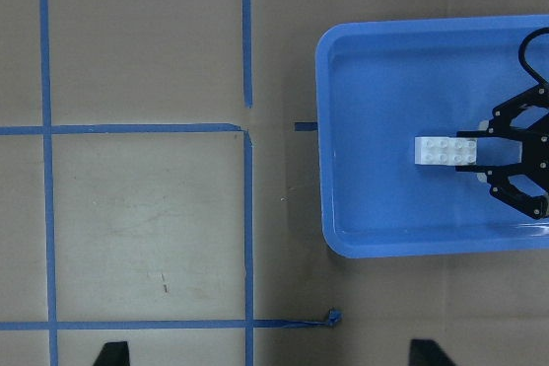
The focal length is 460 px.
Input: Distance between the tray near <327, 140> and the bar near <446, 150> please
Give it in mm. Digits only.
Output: 139
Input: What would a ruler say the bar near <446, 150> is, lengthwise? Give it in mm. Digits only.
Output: 68
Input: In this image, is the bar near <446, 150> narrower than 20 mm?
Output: No
